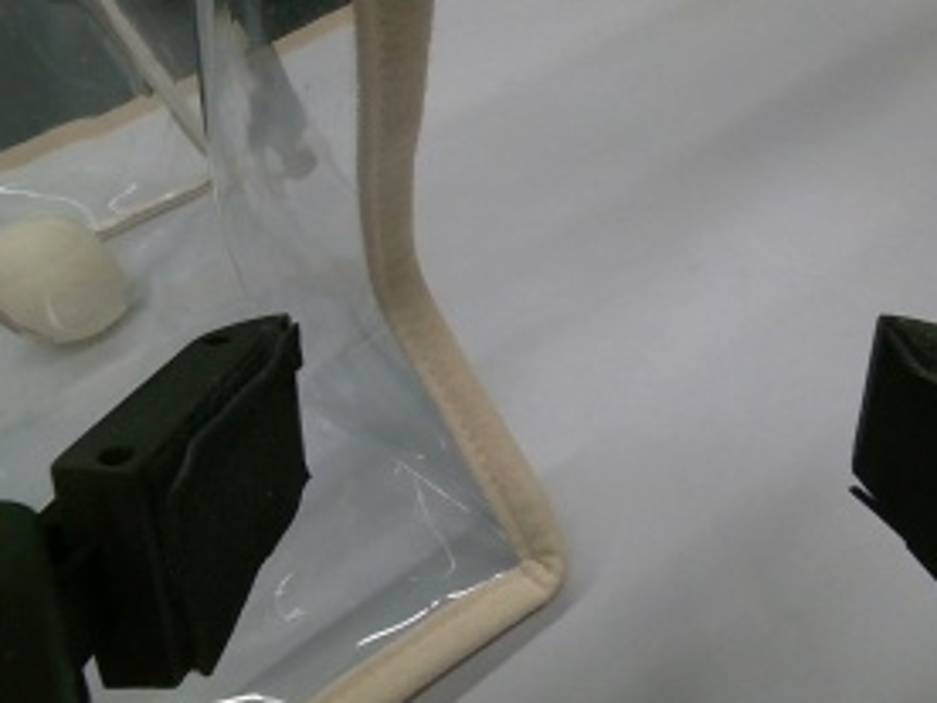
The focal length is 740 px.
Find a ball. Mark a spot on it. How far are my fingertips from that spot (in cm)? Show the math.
Where the fingertips would meet: at (595, 370), depth ≈ 11.2 cm
Ball: at (56, 283), depth ≈ 23.9 cm
Ahead = object depth - fingertip depth = 23.9 - 11.2 = 12.7 cm
Right of the fingertips ≈ -16.4 cm
Down from the fingertips ≈ -2.6 cm
Distance = √(ahead² + right² + down²) = √(12.7² + (-16.4)² + (-2.6)²) = 20.9 cm
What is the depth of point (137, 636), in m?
0.072
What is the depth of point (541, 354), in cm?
20.4
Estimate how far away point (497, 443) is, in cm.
15.0
